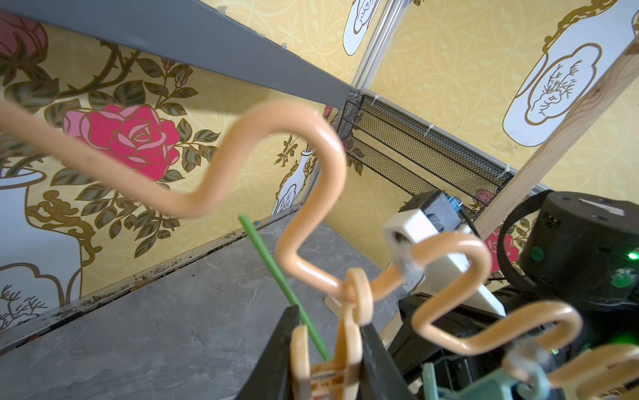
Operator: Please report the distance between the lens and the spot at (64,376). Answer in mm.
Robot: about 266 mm
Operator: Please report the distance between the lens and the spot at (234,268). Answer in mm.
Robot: about 482 mm
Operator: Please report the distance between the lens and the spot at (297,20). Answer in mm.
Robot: about 396 mm
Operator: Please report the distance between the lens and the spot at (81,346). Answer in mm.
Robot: about 291 mm
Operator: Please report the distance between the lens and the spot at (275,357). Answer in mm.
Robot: about 66 mm
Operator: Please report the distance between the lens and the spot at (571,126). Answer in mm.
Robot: about 262 mm
